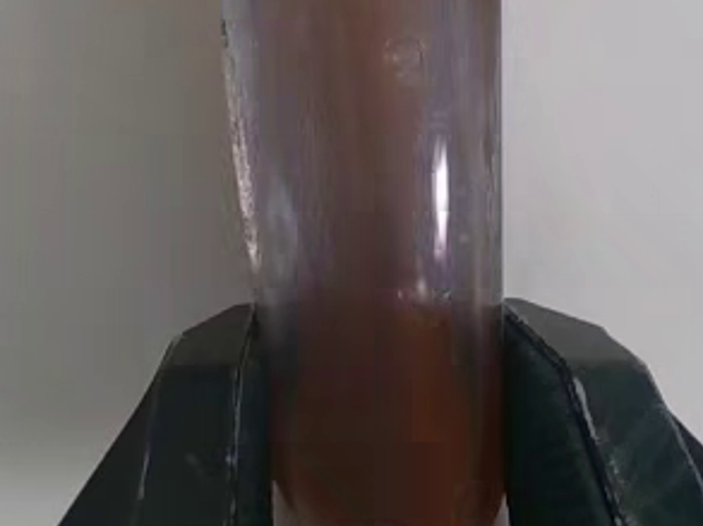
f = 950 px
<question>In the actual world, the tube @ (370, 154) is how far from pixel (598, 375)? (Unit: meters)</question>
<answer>0.025m.</answer>
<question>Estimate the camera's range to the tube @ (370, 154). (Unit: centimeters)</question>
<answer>7.8cm.</answer>
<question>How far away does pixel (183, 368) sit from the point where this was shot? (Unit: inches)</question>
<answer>3.1in.</answer>
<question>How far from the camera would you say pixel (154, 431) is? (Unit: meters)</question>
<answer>0.071m.</answer>
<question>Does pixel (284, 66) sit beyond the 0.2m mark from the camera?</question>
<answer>No.</answer>
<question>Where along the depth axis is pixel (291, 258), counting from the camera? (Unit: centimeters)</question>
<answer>8.2cm.</answer>
